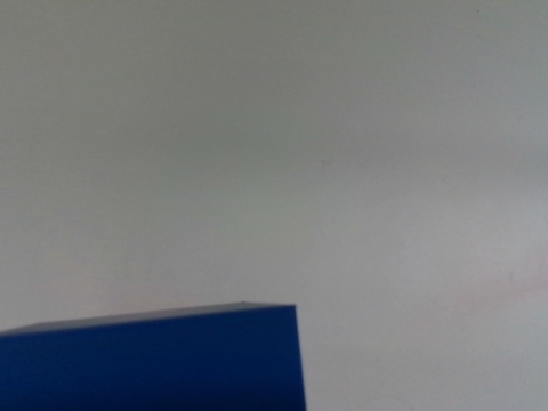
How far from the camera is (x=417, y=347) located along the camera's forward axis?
227 mm

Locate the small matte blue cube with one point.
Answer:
[140,364]

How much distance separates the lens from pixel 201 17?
22.9cm

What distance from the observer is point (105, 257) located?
222 mm

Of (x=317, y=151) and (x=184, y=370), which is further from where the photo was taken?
(x=317, y=151)

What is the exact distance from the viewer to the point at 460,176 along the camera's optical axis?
231mm

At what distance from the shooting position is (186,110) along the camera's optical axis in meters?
0.227

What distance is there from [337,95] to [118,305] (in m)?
0.133

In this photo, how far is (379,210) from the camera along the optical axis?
0.751ft

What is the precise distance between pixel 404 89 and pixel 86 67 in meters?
0.141

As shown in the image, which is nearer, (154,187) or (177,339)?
(177,339)

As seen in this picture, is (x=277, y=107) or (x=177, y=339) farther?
(x=277, y=107)

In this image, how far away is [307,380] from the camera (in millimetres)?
223

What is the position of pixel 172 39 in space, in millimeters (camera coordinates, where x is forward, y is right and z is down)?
(228, -45, -74)

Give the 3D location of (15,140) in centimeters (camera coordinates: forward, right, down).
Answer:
(22.2, -11.3, -2.8)

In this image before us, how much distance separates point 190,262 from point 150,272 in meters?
0.018

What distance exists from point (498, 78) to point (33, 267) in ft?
0.722

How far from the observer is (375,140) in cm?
23.1
